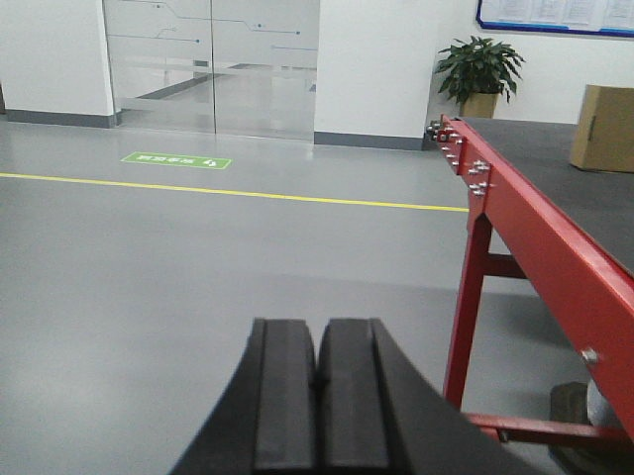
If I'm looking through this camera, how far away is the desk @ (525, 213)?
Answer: From the viewpoint of this photo, the desk @ (525, 213) is 779 mm away.
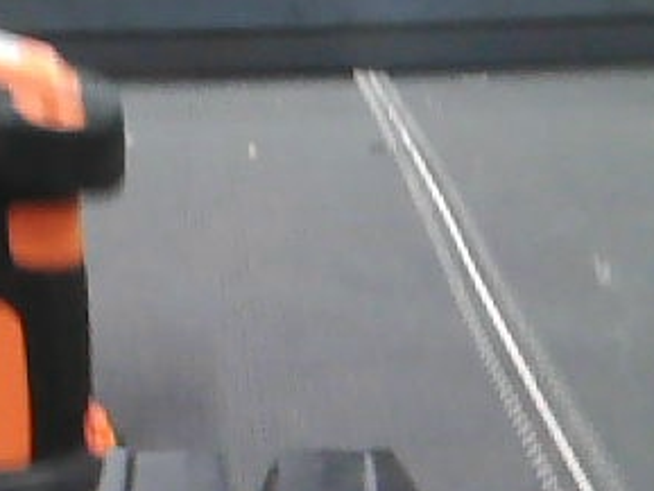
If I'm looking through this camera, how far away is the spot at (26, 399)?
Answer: From the viewpoint of this photo, the spot at (26, 399) is 351 mm away.
